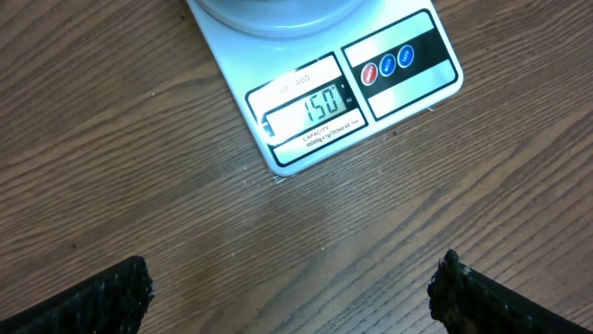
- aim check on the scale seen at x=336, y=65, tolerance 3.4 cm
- No.
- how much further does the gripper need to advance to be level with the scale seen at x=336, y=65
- 144 mm.
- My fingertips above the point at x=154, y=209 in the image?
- No.
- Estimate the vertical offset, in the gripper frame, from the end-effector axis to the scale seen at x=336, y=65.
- 45 mm up.
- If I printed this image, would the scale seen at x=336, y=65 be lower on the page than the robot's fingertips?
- No.
